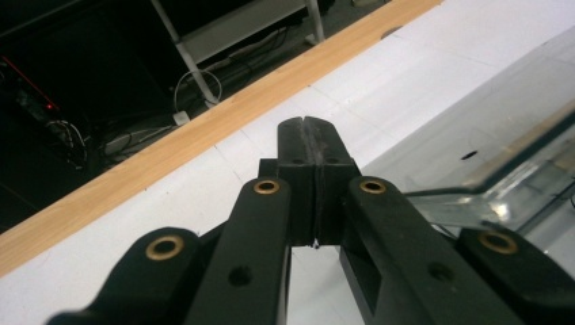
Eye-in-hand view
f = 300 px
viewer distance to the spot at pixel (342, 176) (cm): 9.0
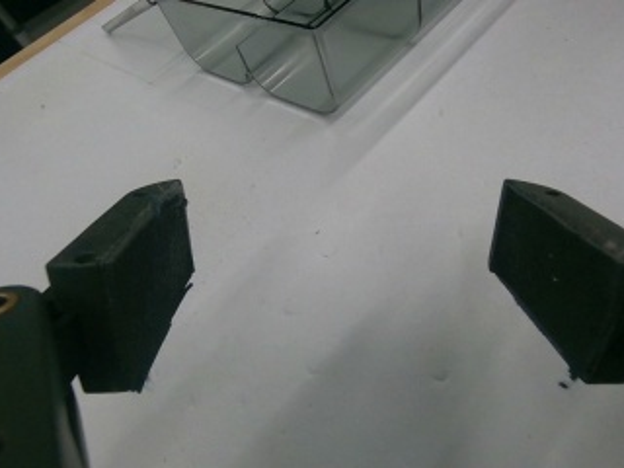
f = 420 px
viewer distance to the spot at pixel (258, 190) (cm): 17.6
